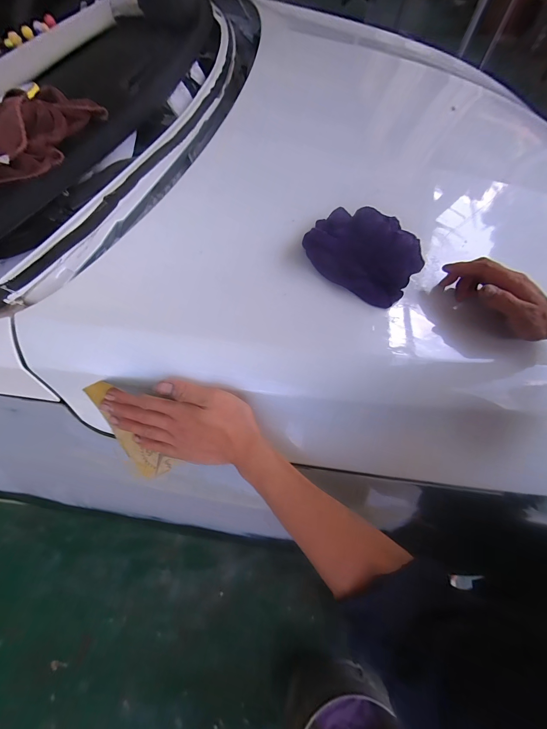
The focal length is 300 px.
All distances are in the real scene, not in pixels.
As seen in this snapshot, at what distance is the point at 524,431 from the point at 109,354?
1.818 ft

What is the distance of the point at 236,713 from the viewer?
0.857 m

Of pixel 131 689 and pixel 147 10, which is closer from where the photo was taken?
pixel 147 10

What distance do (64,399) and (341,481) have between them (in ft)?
1.160

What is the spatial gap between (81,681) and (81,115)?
1.420 metres

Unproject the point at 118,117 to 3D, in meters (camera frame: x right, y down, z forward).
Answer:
(-0.295, -0.463, 0.546)

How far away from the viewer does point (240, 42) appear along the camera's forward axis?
3.316 feet

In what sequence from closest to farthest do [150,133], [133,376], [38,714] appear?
[133,376]
[150,133]
[38,714]

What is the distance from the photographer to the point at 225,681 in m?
0.888

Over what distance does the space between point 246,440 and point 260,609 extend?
1.018 metres

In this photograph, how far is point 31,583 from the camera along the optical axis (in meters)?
0.921

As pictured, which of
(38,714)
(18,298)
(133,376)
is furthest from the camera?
(38,714)

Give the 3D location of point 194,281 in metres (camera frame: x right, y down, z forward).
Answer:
(-0.109, -0.111, 0.398)

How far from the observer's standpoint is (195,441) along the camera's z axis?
0.326 metres

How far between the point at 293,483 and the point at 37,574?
1.189 m

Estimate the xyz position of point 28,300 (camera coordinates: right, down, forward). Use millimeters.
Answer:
(-322, -83, 369)

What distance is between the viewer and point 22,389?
331 mm

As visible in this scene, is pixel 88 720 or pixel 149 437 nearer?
pixel 149 437

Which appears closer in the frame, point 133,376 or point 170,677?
point 133,376

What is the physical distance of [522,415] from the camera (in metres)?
0.427

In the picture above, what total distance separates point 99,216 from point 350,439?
482 mm

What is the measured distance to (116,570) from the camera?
964mm

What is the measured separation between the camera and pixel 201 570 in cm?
98.8
